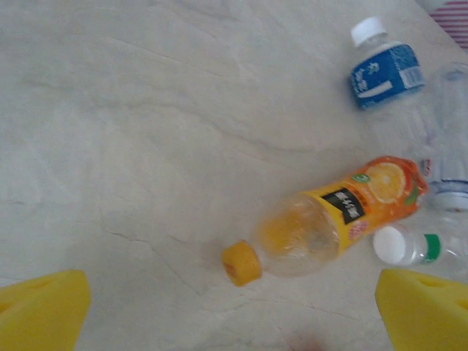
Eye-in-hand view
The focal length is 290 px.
### The blue-label bottle at [387, 71] and the small white-capped bottle at [407, 248], which one is more close to the robot fingers?
The small white-capped bottle

### Distance, please: fingertips to the orange juice bottle at [330, 221]. Give it in millimetres. A rough figure will do. Spell it out.
One hundred fifty millimetres

